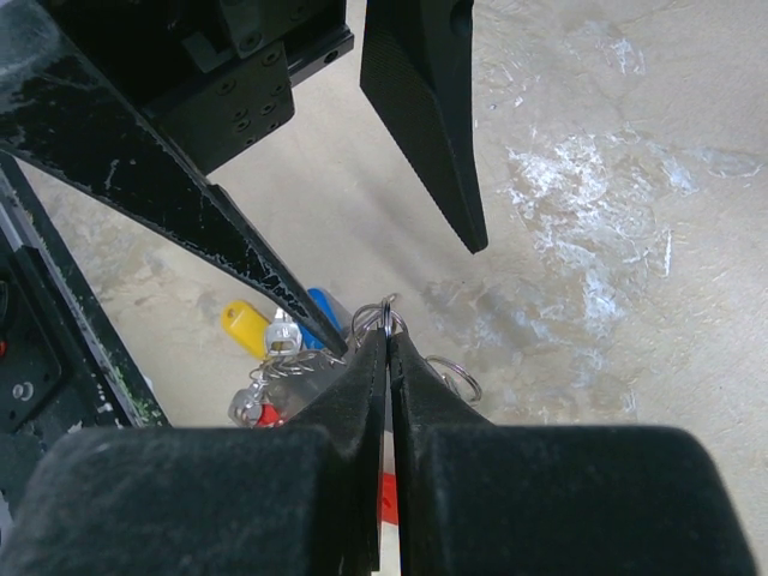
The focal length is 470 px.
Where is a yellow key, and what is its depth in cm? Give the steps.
Position in the image: (244, 323)
Opposite edges: (237, 341), (261, 315)
Apparent span = √((261 − 237)² + (341 − 315)²) = 35 px
Actual span ≈ 2.2 cm
Depth = focal length × actual span ÷ apparent span = 470 × 2.2 ÷ 35 = 29.5 cm
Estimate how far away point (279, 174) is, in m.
0.31
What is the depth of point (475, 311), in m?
0.25
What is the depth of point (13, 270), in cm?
36.8
